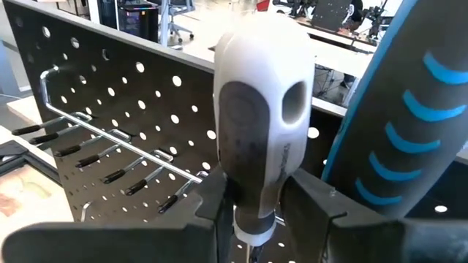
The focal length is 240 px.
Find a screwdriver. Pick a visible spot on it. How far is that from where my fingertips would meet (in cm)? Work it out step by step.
Where the fingertips would meet: at (256, 170), depth: about 10.9 cm
Screwdriver: at (262, 109), depth: about 6.4 cm
Forward = object depth - fingertip depth = 6.4 - 10.9 = -4.5 cm
Right of the fingertips: about -0.2 cm
Down from the fingertips: about -2.4 cm
Total distance = sqrt(forward^2 + right^2 + down^2) = sqrt((-4.5)^2 + (-0.2)^2 + (-2.4)^2) = 5.1 cm
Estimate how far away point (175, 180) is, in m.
0.163
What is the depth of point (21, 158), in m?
0.541
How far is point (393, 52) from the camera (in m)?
0.071
